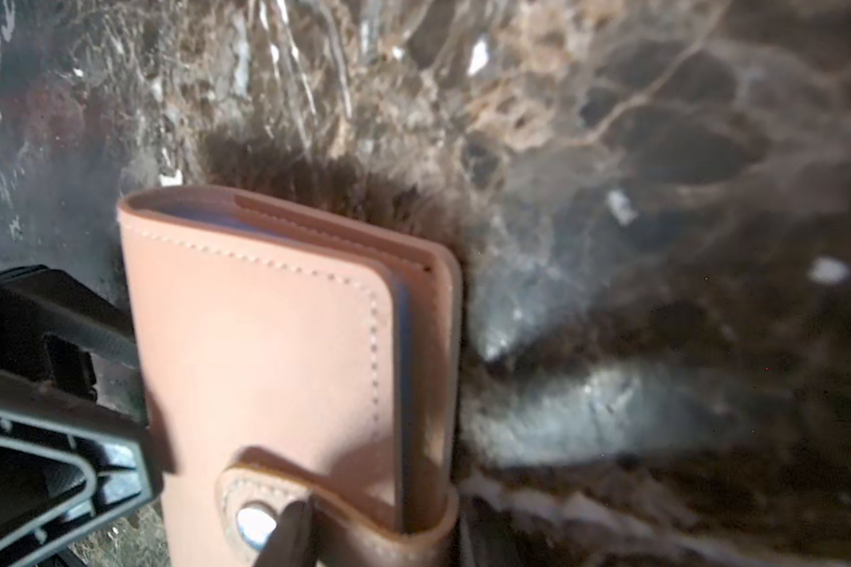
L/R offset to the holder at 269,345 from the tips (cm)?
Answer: 2.0 cm to the left
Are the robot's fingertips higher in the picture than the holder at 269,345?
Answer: no
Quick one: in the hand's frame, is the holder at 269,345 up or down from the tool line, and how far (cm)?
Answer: 2.8 cm up
